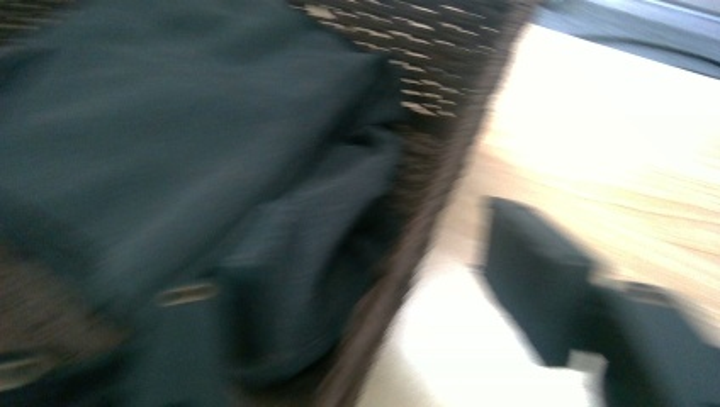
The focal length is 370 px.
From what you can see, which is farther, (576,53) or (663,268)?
(576,53)

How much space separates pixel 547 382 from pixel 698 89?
270 millimetres

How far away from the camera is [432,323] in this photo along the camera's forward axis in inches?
8.72

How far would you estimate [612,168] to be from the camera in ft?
0.87

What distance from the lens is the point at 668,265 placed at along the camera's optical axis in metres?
0.23

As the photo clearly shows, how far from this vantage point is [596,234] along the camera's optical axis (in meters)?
0.24

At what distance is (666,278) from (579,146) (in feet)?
0.34

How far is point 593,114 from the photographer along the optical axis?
289 mm

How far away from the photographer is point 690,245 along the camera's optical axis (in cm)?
23.4

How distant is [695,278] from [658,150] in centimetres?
9.8

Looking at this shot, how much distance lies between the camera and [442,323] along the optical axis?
0.726 feet

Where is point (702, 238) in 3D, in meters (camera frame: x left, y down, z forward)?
(-0.220, 0.023, 0.236)

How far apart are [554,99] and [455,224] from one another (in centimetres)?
14.4

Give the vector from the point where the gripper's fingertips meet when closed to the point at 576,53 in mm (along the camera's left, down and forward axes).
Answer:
(-181, -138, 208)

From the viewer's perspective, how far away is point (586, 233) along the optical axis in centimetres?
24.2

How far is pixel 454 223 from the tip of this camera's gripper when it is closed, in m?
0.15

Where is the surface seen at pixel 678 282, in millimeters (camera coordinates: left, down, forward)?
(-195, 48, 224)

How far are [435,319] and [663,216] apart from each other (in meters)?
0.17

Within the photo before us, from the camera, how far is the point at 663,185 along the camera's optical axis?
25.6 centimetres

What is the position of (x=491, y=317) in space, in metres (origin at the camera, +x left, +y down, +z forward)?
(-0.079, 0.069, 0.221)
